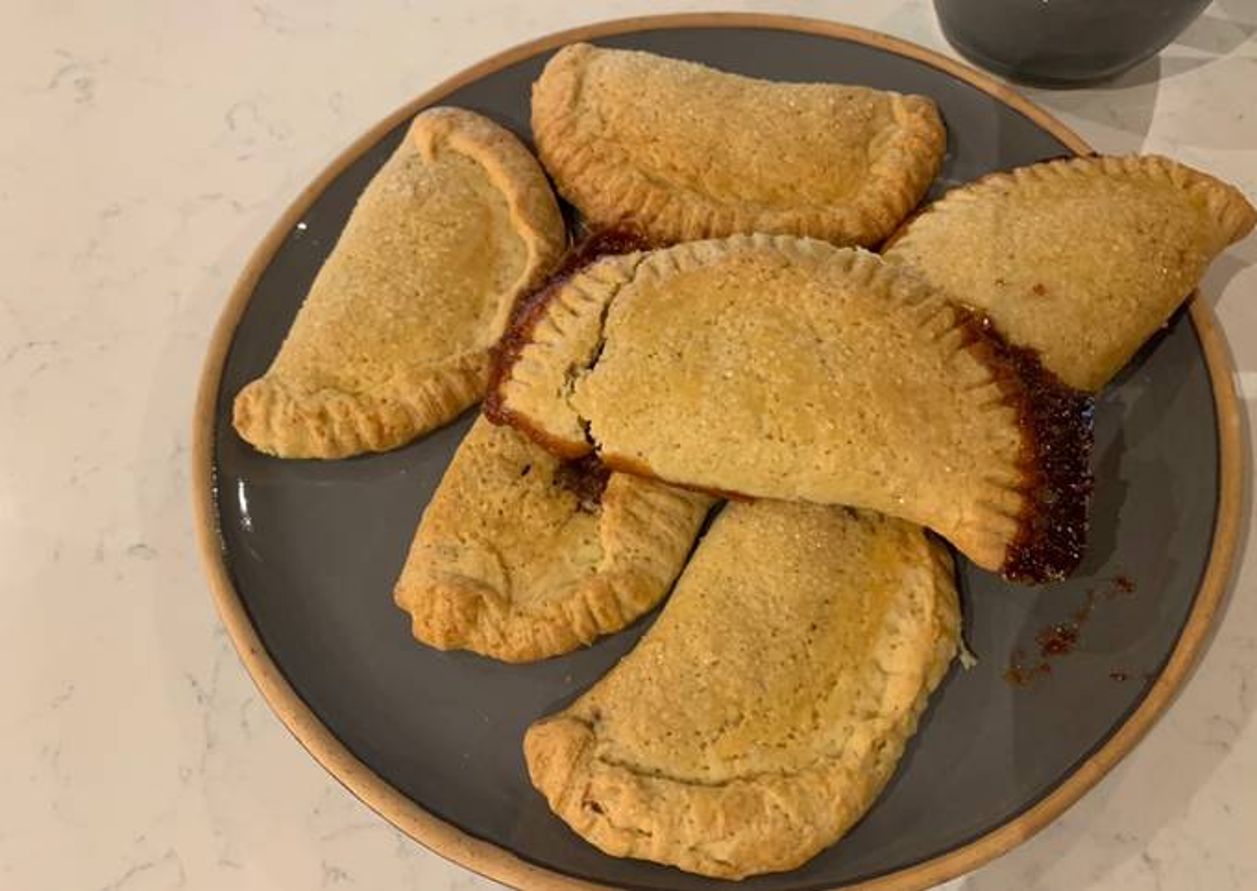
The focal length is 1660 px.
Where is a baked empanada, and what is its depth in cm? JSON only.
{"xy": [805, 390], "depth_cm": 40.6}
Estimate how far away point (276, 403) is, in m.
0.442
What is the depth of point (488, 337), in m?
0.455
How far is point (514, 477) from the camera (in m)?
0.432
